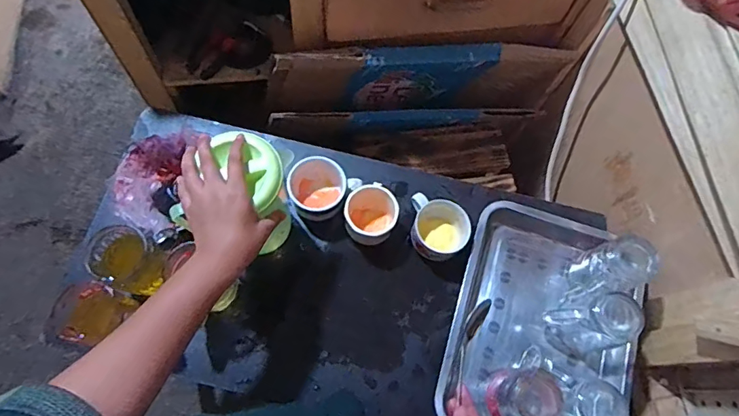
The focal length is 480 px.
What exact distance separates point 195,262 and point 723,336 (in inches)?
23.73

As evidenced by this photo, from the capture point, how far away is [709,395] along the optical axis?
70.5 centimetres

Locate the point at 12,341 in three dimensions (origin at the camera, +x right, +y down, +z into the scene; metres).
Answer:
(-1.116, 0.417, 1.510)

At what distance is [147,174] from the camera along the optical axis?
0.749 metres

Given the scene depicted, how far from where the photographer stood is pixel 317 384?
0.687 m

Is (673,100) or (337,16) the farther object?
(337,16)

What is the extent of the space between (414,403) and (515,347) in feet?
0.574

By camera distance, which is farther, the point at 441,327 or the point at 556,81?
the point at 556,81

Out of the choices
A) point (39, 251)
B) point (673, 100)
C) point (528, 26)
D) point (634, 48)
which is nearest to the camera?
point (673, 100)

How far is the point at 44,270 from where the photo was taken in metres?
1.539

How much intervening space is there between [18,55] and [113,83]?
0.406 meters

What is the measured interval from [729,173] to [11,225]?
186.9 centimetres

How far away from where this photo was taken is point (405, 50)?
79.7 cm

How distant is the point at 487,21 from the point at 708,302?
1.740 feet

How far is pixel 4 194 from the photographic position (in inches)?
61.65

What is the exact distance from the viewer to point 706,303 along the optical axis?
647 mm

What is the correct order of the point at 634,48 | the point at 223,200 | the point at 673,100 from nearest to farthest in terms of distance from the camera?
the point at 223,200
the point at 673,100
the point at 634,48

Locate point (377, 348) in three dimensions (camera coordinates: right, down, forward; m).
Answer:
(0.012, 0.207, 0.714)

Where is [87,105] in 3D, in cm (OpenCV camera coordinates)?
(-98.3, -35.9, 168.7)

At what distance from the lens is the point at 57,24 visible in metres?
1.797

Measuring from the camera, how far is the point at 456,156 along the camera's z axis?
0.984 meters

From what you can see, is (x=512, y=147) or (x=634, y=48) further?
(x=512, y=147)

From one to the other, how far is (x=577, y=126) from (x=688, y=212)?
0.284 m
